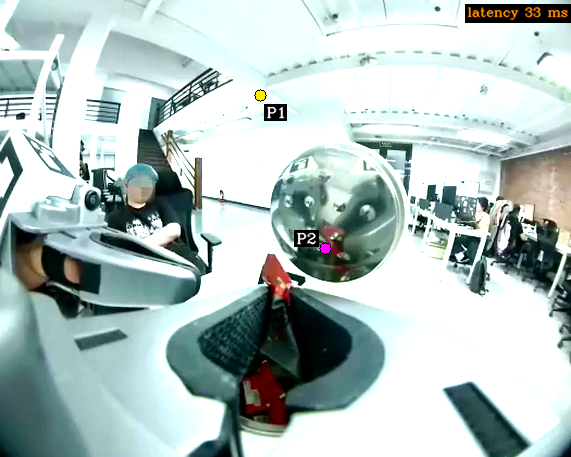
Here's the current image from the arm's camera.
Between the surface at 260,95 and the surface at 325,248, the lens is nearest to the surface at 325,248.
